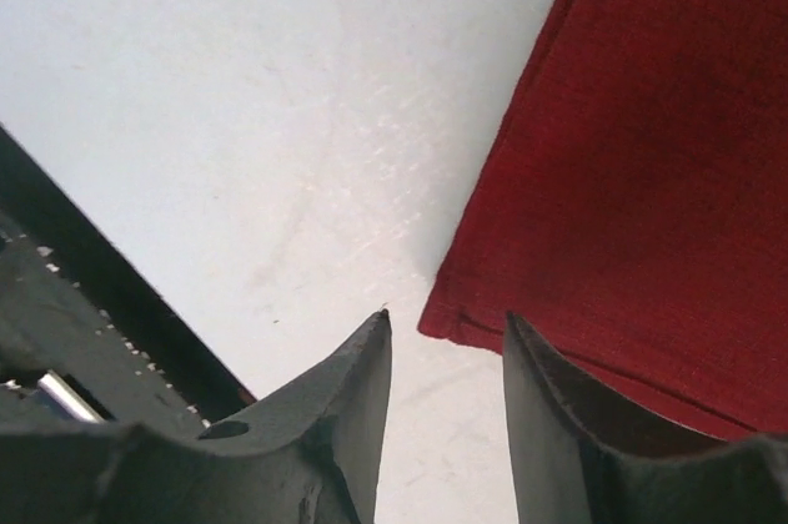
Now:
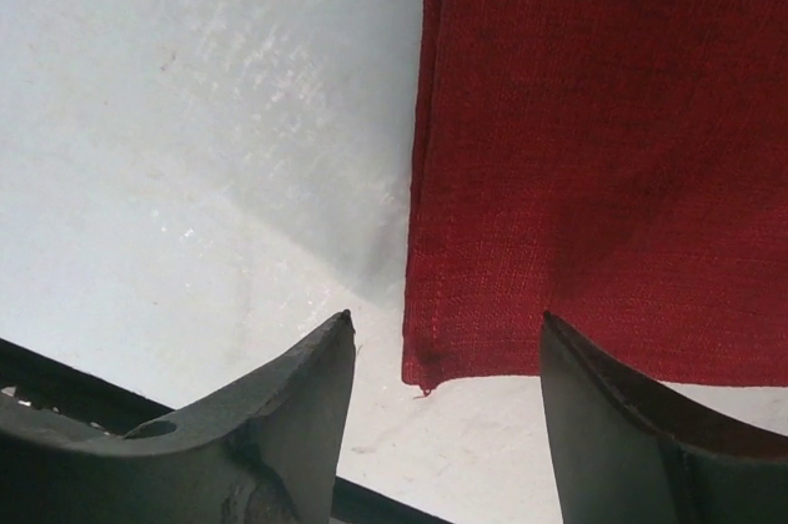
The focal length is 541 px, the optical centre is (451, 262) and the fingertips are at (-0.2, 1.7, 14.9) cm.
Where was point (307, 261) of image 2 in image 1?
[370, 194]
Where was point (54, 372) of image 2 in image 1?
[92, 244]
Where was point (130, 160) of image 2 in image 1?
[258, 46]
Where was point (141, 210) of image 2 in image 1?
[244, 98]
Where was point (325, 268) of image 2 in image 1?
[383, 207]
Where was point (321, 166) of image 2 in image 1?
[418, 102]
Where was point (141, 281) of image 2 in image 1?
[213, 170]
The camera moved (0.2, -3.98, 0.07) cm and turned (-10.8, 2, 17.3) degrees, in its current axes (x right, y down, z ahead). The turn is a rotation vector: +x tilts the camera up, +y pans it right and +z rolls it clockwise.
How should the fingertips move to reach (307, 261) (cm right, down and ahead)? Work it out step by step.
In image 1: (370, 194)
Lens distortion: small
Corrected for the turn = (370, 194) rotated by (10.8, -2, -17.3) degrees = (314, 119)
Parallax in y = 119 − 261 = -142 px
Pixels from centre = 119 − 262 = -143 px
Depth = (focal length × move down − pixels from centre × move ahead) / parallax = (541 × (-3.98) − (-143) × 0.07) / (-142) = (-2153.18 − (-10.01)) / (-142) = -2143.17 / (-142) = 15.1 cm
Right of the camera = (x − centre x) × depth / focal length = (307 − 451) × 15.1 / 541 = -4.0 cm
Down from the camera = (y − centre y) × depth / focal length = (261 − 262) × 15.1 / 541 = 0.0 cm
Offset = (right, down, depth) − fingertips = (-4.0, 0.0, 15.1) − (-0.2, 1.7, 14.9) = (-3.8, -1.7, 0.2) cm
Is that point where the fingertips would close? maybe
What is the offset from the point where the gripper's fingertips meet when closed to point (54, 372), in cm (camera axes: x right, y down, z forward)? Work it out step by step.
In image 1: (92, 244)
Lens distortion: small
Corrected for the turn = (92, 244) rotated by (10.8, -2, -17.3) degrees = (58, 255)
Parallax in y = 255 − 372 = -117 px
Pixels from centre = 255 − 262 = -7 px
Depth = (focal length × move down − pixels from centre × move ahead) / parallax = (541 × (-3.98) − (-7) × 0.07) / (-117) = (-2153.18 − (-0.49)) / (-117) = -2152.69 / (-117) = 18.4 cm
Right of the camera ≈ -13.7 cm
Down from the camera ≈ 3.8 cm
Offset = (right, down, depth) − fingertips = (-13.7, 3.8, 18.4) − (-0.2, 1.7, 14.9) = (-13.5, 2.1, 3.5) cm
Is that point where the fingertips would close? no
